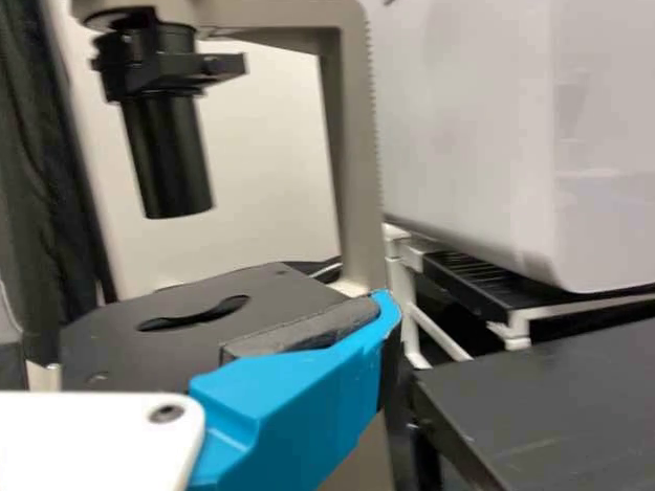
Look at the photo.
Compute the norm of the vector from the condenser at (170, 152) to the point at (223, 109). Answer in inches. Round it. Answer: 26 inches.
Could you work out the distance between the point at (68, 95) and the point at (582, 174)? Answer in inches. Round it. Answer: 34 inches.
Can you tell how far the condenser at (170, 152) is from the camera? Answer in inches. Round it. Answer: 11 inches.
